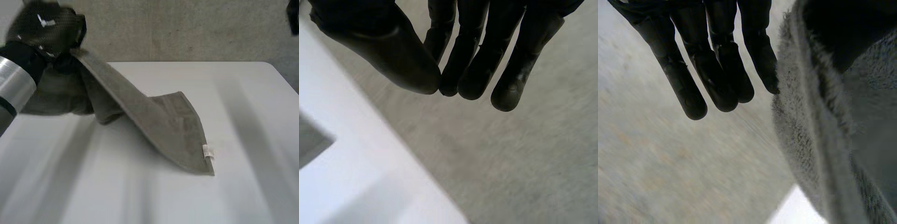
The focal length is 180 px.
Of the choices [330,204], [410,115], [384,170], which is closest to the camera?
[330,204]

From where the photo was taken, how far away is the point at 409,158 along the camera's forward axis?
2.375 feet

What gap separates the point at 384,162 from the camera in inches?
23.60

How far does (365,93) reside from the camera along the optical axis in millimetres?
795

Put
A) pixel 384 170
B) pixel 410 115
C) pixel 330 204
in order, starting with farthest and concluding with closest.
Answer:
pixel 410 115 > pixel 384 170 > pixel 330 204

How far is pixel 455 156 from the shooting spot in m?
0.72

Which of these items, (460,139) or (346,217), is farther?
(460,139)

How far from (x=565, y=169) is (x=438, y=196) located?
458 mm

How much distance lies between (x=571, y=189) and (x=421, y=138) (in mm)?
563

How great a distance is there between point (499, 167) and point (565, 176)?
0.722ft

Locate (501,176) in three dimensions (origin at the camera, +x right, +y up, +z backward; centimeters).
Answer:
(20.2, -24.5, -67.8)

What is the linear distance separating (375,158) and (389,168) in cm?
5.2

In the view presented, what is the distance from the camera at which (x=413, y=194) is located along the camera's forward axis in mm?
596

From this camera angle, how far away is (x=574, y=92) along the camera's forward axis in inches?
23.37

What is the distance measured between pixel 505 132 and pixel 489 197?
0.854 ft

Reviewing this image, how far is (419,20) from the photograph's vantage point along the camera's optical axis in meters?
0.71

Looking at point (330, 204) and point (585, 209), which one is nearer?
point (330, 204)

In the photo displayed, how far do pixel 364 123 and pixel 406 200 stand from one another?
30.8 cm

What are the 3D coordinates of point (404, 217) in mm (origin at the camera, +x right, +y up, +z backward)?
(-117, -297, -507)

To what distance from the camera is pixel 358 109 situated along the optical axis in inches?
27.56

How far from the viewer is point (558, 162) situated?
0.62 meters

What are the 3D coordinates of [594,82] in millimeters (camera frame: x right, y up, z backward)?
(468, 89, -576)

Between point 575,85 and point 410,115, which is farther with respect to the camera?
point 410,115
